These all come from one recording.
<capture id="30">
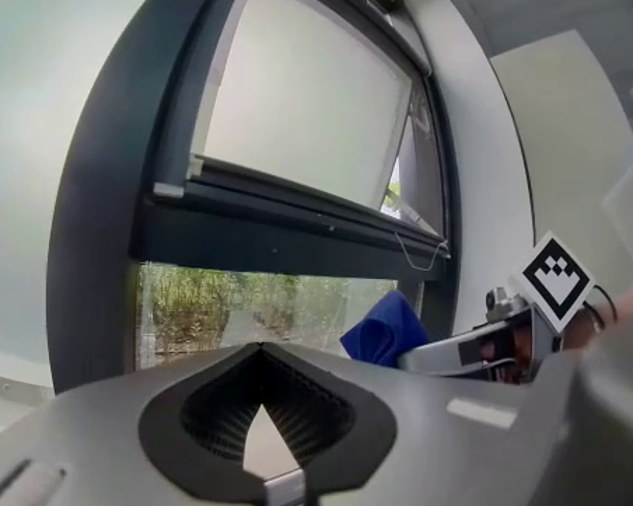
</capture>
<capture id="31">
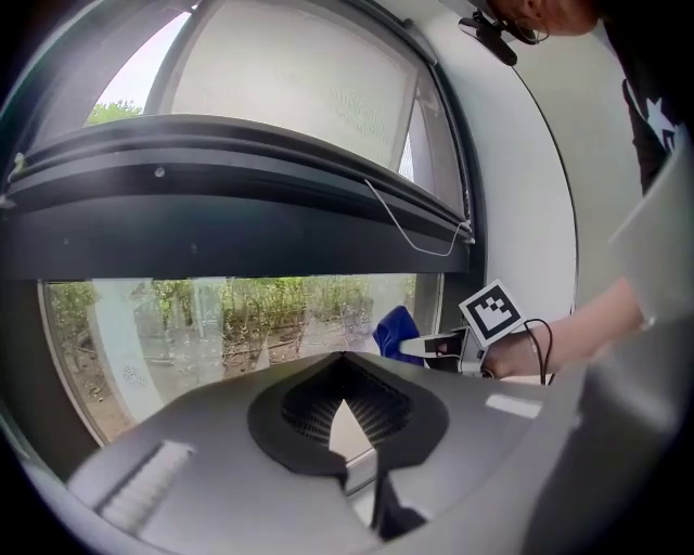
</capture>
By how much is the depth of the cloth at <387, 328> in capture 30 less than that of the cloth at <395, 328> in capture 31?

2.8 inches

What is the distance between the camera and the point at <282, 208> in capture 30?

10.7 inches

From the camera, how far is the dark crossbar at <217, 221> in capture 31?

4.1 inches

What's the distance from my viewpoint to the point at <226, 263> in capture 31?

4.4 inches

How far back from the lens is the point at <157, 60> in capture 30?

5.2 inches

